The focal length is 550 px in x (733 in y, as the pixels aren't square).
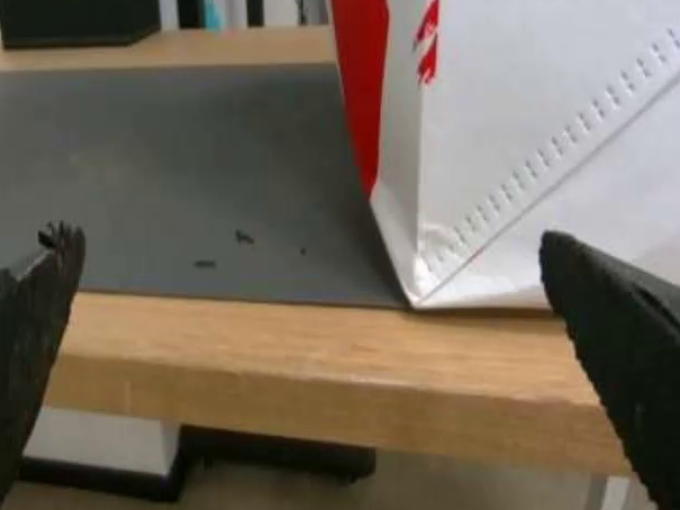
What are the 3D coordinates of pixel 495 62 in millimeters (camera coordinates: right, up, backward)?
(58, 55, -218)

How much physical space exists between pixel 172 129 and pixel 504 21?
1.023ft

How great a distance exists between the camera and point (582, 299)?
0.386ft

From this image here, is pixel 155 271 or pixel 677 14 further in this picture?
pixel 155 271

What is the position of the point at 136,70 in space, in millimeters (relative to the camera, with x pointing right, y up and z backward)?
(-239, 162, -615)

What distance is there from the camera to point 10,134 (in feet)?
1.481

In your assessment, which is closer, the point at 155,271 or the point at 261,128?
the point at 155,271

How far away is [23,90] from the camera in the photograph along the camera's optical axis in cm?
56.3

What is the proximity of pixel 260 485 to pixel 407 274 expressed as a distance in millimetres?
1108

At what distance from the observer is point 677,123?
0.221m

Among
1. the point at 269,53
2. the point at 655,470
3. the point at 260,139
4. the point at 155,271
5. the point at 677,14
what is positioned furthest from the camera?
the point at 269,53

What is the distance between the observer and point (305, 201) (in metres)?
0.345

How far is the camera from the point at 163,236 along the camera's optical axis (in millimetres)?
311

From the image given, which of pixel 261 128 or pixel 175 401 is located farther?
pixel 261 128

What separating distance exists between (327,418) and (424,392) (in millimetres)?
42

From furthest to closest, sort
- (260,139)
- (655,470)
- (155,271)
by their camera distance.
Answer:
(260,139) > (155,271) > (655,470)

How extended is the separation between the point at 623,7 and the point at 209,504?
1.192 metres

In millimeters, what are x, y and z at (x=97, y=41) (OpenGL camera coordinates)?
(-345, 228, -736)

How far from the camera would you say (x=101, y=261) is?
0.288m

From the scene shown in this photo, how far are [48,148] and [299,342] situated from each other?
29.6cm

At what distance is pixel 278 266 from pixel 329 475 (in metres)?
1.076

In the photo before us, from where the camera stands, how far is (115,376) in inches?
9.44

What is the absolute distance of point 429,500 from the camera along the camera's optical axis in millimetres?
1251
